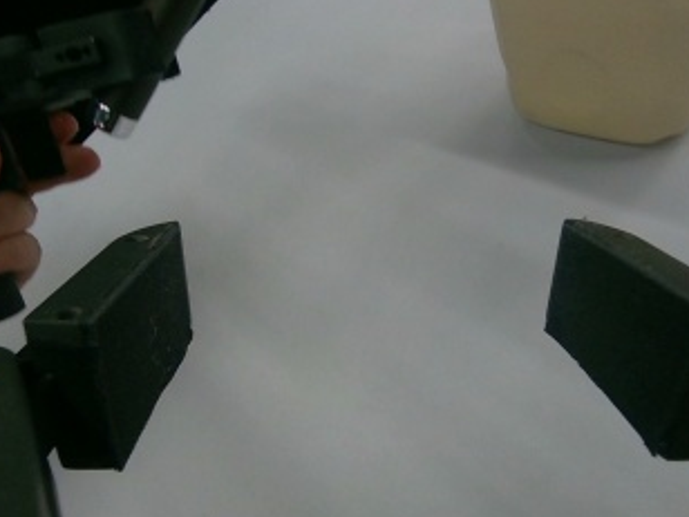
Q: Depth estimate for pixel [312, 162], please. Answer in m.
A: About 0.309 meters
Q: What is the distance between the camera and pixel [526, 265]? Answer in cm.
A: About 21.6 centimeters
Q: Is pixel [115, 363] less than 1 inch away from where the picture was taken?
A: No
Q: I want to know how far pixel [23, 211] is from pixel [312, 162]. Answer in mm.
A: About 162 millimeters
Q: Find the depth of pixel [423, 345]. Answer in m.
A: About 0.216 meters
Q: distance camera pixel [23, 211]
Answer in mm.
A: About 207 millimeters
